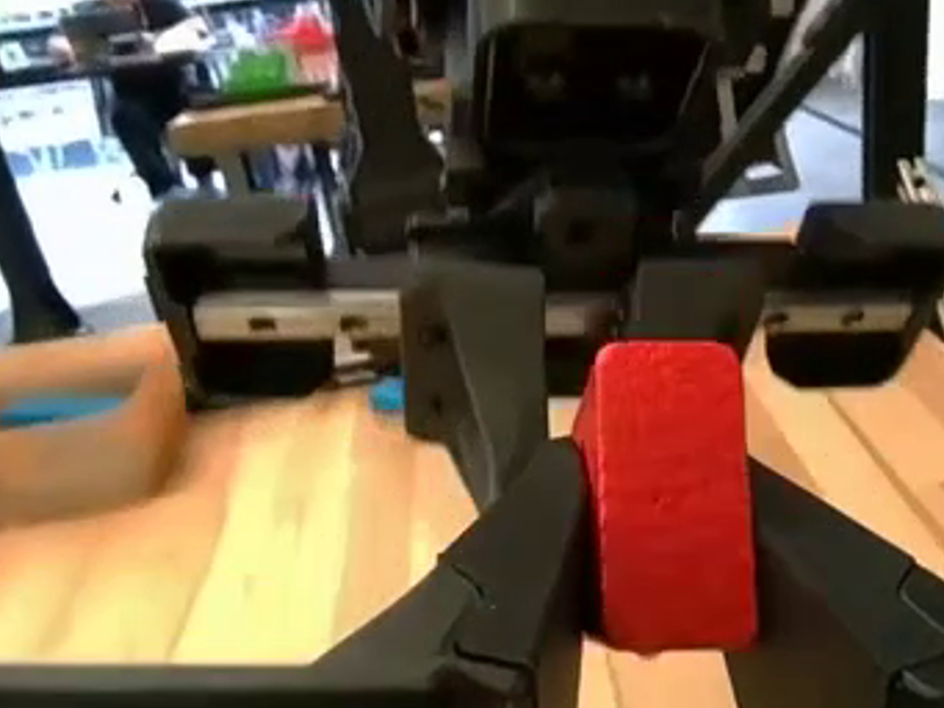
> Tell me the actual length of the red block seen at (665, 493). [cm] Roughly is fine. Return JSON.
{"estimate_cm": 3}
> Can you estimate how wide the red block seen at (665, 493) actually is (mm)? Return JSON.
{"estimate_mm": 15}
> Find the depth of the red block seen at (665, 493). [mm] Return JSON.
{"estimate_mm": 85}
